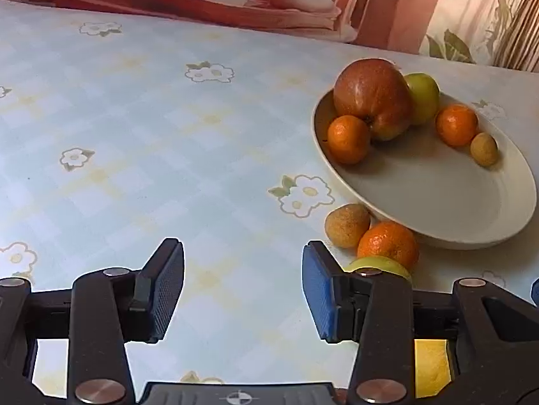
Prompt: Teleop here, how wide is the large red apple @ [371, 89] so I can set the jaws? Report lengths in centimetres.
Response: 6.6 cm

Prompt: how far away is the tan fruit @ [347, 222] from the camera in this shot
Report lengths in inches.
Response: 11.2 in

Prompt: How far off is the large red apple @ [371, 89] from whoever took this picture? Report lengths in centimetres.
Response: 35.5 cm

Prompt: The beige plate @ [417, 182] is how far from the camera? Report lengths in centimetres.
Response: 35.5 cm

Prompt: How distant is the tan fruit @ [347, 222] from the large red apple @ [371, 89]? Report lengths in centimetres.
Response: 11.9 cm

